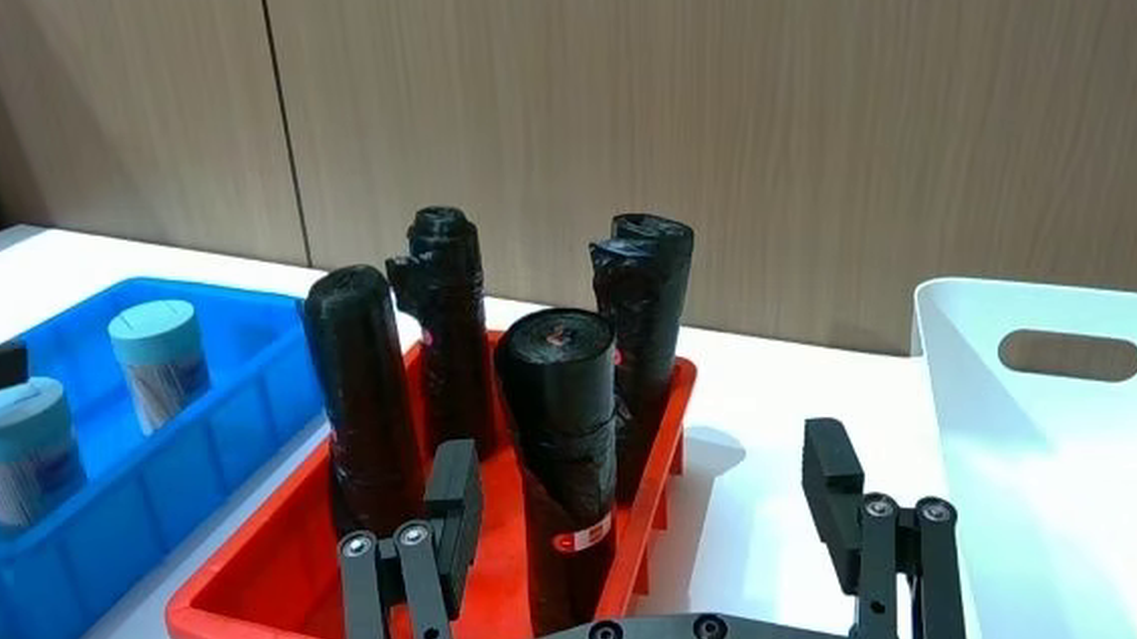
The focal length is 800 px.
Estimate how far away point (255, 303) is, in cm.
55.5
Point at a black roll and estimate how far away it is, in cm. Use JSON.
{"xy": [351, 333], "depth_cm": 36.1}
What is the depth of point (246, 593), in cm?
34.6
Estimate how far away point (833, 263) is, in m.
0.607
